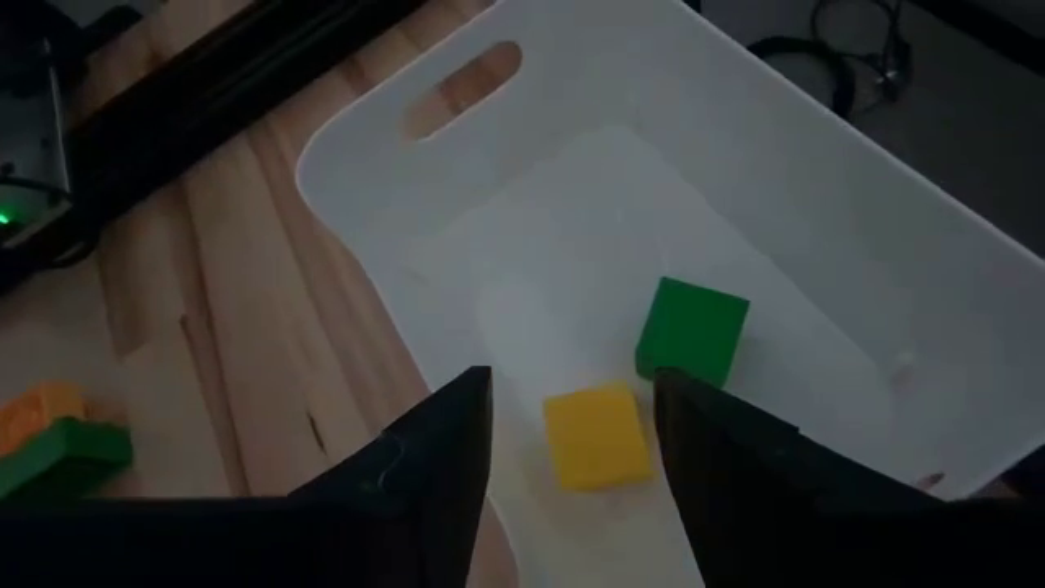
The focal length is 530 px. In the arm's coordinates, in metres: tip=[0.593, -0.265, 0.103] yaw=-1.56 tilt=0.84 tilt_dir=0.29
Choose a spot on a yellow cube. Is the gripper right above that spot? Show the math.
Yellow cube: at (595, 433)
Where the gripper would land: (623, 442)
Gap right in the picture ~ -0.009 m
Gap up in the picture ~ 0.003 m
Picture right, in the arm's axes = (cos(yaw), sin(yaw)) = (cos(-1.56), sin(-1.56)) = (0.011, -1.000)
Picture up, in the arm's axes = (-sin(yaw), cos(yaw)) = (1.000, 0.011)
Move = gap right * picture right + gap up * picture up = -0.009 * (0.011, -1.000) + 0.003 * (1.000, 0.011) = (0.003, 0.009) m
Goal = tip + move = (0.593, -0.265) + (0.003, 0.009) = (0.596, -0.256) m
Length of the move = sqrt(0.003**2 + 0.009**2) = 0.009 m
Lined up (within 0.02 m)? 0.009 < 0.02, so yes
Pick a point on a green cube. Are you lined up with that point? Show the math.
Green cube: at (691, 332)
Where the gripper would land: (623, 442)
Gap right in the picture ~ 0.024 m
Gap up in the picture ~ 0.034 m
Picture right, in the arm's axes = (cos(yaw), sin(yaw)) = (cos(-1.56), sin(-1.56)) = (0.011, -1.000)
Picture up, in the arm's axes = (-sin(yaw), cos(yaw)) = (1.000, 0.011)
Move = gap right * picture right + gap up * picture up = 0.024 * (0.011, -1.000) + 0.034 * (1.000, 0.011) = (0.034, -0.024) m
Goal = tip + move = (0.593, -0.265) + (0.034, -0.024) = (0.627, -0.289) m
Length of the move = sqrt(0.034**2 + (-0.024)**2) = 0.042 m
Lined up (within 0.02 m)? 0.042 >= 0.02, so no
